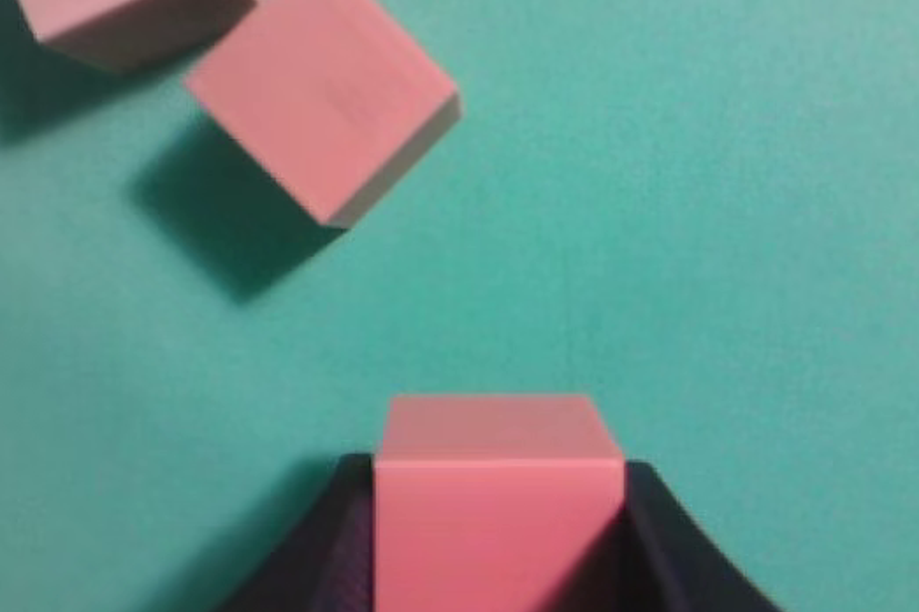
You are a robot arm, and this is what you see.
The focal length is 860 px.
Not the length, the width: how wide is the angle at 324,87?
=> 0.035 meters.
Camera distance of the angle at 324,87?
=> 0.134 meters.
